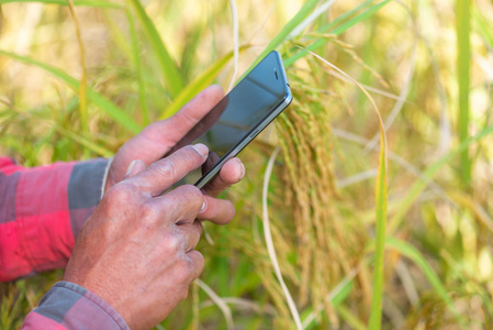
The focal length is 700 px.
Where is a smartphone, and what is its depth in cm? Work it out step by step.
Pixel: (241, 116)
Endpoints: (185, 182), (283, 66)
Apparent size = √((283 − 185)² + (182 − 66)²) = 152 px
Actual size ≈ 13.1 cm
Depth = focal length × actual size / apparent size = 700 × 13.1 / 152 = 60.3 cm
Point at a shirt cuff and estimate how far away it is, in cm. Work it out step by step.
Pixel: (85, 190)
Endpoints: (74, 238), (96, 158)
Apparent size = √((96 − 74)² + (238 − 158)²) = 83 px
Actual size ≈ 7.8 cm
Depth = focal length × actual size / apparent size = 700 × 7.8 / 83 = 65.8 cm
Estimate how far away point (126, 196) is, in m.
0.53
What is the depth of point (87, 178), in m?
0.66
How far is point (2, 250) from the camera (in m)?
0.65
